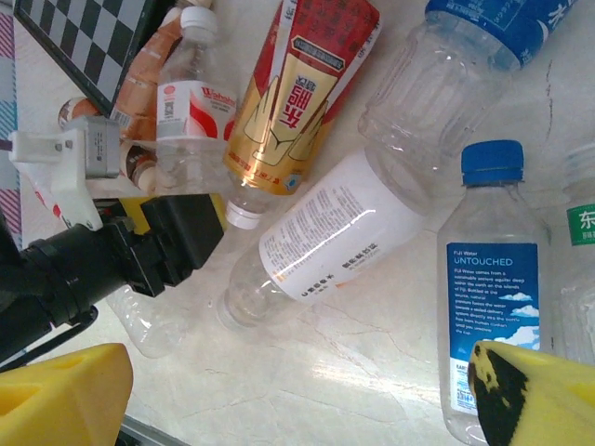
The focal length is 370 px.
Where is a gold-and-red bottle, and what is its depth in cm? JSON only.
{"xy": [297, 93], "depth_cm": 23.7}
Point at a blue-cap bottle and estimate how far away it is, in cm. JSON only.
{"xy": [493, 297], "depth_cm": 17.8}
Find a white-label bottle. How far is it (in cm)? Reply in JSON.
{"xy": [325, 237], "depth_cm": 21.9}
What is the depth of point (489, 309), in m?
0.18
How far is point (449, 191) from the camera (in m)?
0.24
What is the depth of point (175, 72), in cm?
32.3
